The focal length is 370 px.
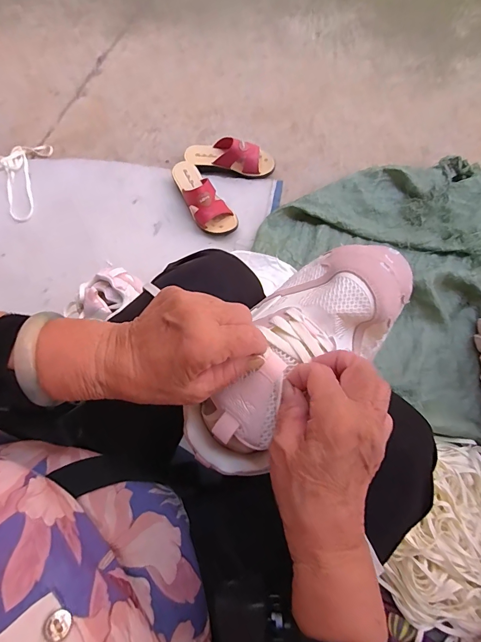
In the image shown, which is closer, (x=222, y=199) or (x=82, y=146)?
(x=222, y=199)

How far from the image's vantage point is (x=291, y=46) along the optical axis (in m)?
1.091

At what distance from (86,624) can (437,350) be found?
2.559 feet

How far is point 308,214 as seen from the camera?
34.82 inches

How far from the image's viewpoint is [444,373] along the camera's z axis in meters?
0.763

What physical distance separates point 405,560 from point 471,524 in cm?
13.7

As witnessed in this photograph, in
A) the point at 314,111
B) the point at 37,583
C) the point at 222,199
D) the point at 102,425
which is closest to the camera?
the point at 37,583

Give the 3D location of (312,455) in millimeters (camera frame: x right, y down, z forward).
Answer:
(43, 80, 218)

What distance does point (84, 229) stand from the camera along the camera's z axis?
0.924 meters

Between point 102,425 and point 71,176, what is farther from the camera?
point 71,176

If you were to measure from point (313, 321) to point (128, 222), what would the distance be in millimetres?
751

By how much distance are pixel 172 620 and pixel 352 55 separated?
1.354 meters

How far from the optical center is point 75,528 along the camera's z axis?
0.232 meters

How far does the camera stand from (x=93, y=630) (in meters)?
0.190

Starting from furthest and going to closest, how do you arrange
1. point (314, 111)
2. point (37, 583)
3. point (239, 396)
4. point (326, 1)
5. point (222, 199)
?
1. point (326, 1)
2. point (314, 111)
3. point (222, 199)
4. point (239, 396)
5. point (37, 583)

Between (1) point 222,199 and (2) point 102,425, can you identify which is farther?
(1) point 222,199

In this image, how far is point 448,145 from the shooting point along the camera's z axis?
96.3 centimetres

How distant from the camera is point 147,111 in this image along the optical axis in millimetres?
1040

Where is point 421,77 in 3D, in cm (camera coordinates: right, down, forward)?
(51.7, -69.6, 105.0)

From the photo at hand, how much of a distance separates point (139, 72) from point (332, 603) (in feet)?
4.264

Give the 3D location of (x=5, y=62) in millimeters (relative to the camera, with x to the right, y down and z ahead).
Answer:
(-732, -804, 1142)

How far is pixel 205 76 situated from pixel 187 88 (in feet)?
0.222

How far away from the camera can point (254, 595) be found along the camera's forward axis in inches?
8.71
